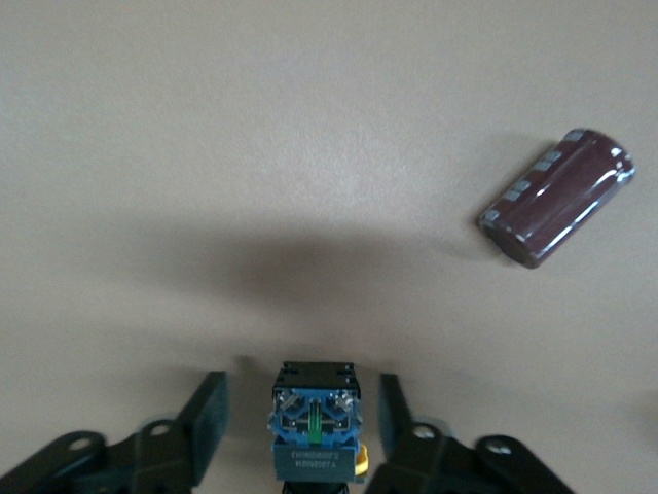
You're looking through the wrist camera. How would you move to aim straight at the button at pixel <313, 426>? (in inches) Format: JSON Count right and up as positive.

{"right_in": 0.1, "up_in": -0.3}

